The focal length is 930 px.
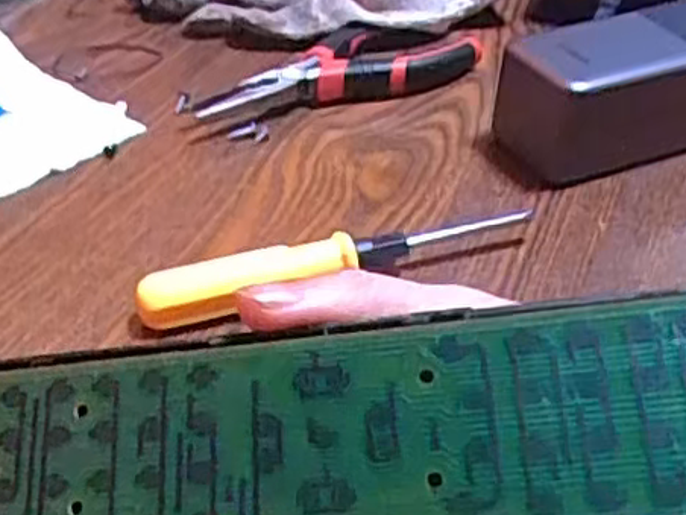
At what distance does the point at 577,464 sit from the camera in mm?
173

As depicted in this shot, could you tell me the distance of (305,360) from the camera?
190mm

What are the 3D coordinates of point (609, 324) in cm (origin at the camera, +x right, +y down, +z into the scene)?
(5.2, 1.3, 18.1)

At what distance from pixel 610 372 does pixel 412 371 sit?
3.8 centimetres

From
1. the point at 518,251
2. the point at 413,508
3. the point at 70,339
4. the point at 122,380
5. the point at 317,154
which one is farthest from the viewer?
the point at 317,154

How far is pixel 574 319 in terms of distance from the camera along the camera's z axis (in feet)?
0.601

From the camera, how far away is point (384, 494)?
0.176 metres

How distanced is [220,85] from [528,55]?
168 millimetres

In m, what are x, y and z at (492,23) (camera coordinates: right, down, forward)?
(0.087, -0.136, 0.551)

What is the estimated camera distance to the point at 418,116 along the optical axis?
1.539 ft

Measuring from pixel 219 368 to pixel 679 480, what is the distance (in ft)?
0.300

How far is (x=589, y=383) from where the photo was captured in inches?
7.00

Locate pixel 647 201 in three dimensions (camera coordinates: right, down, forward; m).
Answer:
(0.134, -0.024, 0.415)

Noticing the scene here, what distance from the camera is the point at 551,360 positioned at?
18.1 cm

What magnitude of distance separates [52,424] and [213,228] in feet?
0.646

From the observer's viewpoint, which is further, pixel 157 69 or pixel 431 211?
pixel 157 69

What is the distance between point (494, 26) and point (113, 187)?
25.9 centimetres

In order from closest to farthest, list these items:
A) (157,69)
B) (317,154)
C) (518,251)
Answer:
(518,251) < (317,154) < (157,69)

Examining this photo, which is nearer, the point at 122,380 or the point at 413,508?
the point at 413,508

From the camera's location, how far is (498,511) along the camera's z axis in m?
0.171

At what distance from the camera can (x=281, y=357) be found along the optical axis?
0.627 feet

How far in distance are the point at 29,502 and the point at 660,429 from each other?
0.415ft

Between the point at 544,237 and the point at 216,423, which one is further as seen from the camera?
the point at 544,237
